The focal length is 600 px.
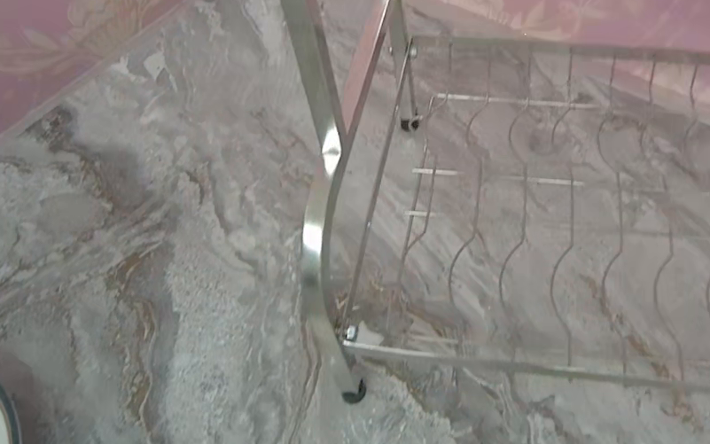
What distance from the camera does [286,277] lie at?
46.9cm

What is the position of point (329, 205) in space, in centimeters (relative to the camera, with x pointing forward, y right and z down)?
(31.4, -1.0, -0.9)

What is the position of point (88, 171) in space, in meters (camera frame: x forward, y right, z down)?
(0.558, -0.220, -0.043)

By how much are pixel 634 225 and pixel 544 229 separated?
0.236ft

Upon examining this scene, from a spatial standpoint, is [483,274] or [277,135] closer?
[483,274]

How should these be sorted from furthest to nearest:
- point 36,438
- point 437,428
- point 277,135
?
point 277,135 → point 36,438 → point 437,428

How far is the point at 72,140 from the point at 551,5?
462mm

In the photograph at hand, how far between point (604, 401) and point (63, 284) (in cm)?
40.0

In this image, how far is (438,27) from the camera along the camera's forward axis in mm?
605

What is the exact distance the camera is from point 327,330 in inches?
13.37

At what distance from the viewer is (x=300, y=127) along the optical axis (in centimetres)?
55.5

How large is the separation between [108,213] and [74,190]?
42 millimetres

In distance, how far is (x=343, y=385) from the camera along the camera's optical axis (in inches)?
15.66

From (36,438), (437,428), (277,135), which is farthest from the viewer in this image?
(277,135)

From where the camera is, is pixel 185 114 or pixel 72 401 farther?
pixel 185 114

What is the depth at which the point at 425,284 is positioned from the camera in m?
0.448

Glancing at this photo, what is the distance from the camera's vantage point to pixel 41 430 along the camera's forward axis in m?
0.438

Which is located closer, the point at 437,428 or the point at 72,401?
the point at 437,428

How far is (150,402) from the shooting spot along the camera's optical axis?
0.435 m

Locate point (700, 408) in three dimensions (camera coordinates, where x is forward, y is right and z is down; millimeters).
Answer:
(366, 226, 115)

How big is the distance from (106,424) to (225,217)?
15.8 centimetres

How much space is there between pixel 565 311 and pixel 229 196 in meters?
0.285

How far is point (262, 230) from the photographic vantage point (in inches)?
19.60
